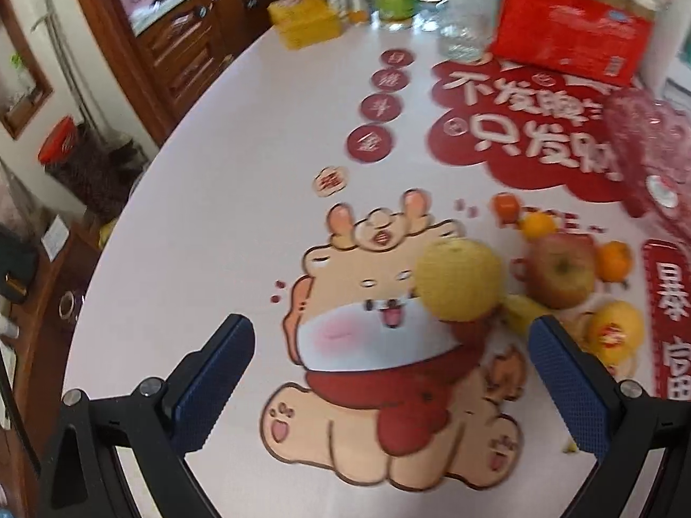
- Which horizontal direction does the small orange at (x=615, y=262) take toward the small red tomato at (x=506, y=204) in this image, right or left?
(1) left (2) right
- (1) left
- Is the yellow pear-like fruit at (x=458, y=278) wider than a width of 0.098 metres?
(1) No (2) Yes
- (1) No
- In the photo, does the small orange at (x=615, y=262) lie right or left of the yellow pear-like fruit at (x=458, y=278)?
(1) right (2) left
- (1) right
